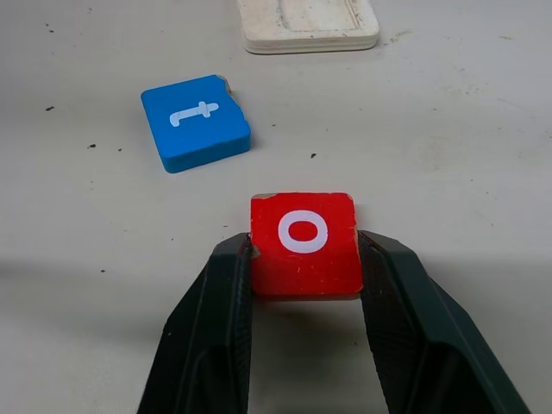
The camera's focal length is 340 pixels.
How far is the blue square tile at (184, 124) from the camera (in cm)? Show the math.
Actual span ≈ 3.1 cm
Edge pixels: (153, 134), (239, 107)
Span in pixels = √((239 - 153)² + (134 - 107)²) = 90 px
Distance = focal length · actual span / span in pixels = 340 · 3.1 / 90 = 11.7 cm
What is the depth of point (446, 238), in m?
0.111
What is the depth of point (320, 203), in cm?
10.0
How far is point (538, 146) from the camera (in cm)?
13.0
